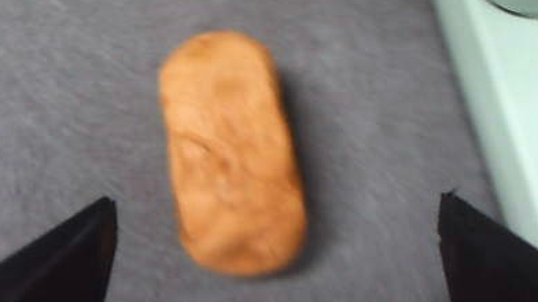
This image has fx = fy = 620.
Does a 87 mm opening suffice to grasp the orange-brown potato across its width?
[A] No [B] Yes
B
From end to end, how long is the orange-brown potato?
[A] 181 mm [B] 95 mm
B
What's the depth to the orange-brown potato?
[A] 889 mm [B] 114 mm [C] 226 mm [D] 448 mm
C
